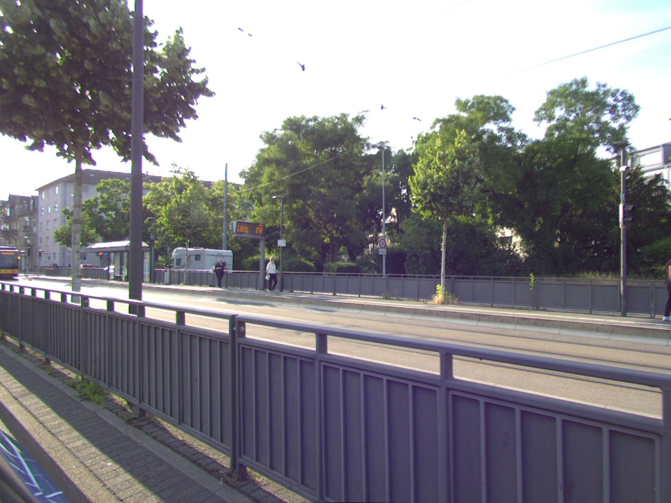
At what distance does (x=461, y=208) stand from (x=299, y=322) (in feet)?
20.6

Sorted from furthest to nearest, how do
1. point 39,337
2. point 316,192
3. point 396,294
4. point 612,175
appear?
point 316,192, point 612,175, point 396,294, point 39,337

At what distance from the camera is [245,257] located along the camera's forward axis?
47441 millimetres

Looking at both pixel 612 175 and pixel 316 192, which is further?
pixel 316 192

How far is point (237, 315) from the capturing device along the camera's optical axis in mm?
13666

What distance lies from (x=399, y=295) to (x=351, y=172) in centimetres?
1513

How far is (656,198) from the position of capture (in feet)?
74.7

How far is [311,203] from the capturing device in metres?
30.6

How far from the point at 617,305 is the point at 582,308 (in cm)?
85

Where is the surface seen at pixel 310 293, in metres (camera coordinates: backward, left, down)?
(-19.32, 1.14, 1.89)

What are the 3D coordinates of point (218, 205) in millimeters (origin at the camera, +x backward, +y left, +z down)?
(-46372, 12740, -4887)

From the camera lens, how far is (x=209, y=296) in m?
19.9

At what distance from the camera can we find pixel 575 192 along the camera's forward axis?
22.7m

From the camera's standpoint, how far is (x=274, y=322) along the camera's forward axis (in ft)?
39.0

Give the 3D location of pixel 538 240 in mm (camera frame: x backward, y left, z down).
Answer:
(-25120, -12435, -658)

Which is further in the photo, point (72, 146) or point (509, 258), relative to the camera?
point (509, 258)

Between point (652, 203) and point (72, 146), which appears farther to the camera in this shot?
point (652, 203)

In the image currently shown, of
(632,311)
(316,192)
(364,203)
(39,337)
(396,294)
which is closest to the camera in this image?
(39,337)

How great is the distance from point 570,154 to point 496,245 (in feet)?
31.1

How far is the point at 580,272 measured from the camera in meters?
24.0

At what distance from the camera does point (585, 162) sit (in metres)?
20.4

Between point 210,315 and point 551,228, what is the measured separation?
20.9m

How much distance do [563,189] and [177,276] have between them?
23762mm
